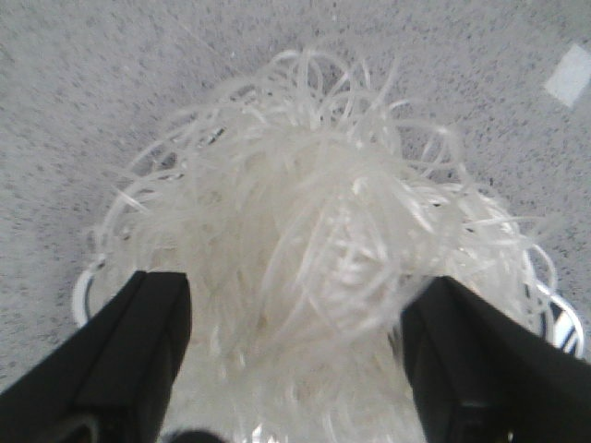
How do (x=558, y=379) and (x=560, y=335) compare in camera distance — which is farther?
(x=560, y=335)

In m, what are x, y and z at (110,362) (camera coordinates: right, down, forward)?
(-0.032, 0.027, 0.077)

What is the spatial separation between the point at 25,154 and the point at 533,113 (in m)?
0.279

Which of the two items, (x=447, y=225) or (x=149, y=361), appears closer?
(x=149, y=361)

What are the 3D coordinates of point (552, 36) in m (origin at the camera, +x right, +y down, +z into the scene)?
(0.156, -0.100, 0.278)

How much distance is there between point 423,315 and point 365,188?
38mm

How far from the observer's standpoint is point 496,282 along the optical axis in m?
0.152

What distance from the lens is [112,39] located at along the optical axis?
0.833 ft

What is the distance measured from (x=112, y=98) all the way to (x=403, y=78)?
0.534 ft

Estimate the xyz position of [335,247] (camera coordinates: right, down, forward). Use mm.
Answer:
(10, 12, 113)

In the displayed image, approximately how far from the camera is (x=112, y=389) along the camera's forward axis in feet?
0.235

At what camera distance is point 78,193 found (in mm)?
232

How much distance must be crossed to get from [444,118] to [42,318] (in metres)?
0.234

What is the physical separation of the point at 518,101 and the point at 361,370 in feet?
0.693

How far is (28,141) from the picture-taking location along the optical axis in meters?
0.236

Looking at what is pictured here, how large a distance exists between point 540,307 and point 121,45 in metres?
0.253

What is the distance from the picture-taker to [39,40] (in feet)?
0.822

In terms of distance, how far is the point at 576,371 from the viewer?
0.070 meters

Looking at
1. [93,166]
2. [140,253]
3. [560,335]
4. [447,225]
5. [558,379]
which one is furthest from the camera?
[93,166]

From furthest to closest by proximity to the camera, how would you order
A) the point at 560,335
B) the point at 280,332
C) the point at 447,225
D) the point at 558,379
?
the point at 560,335
the point at 447,225
the point at 280,332
the point at 558,379

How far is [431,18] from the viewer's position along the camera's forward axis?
27.4 cm

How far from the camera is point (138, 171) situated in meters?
0.236

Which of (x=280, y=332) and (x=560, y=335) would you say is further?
(x=560, y=335)
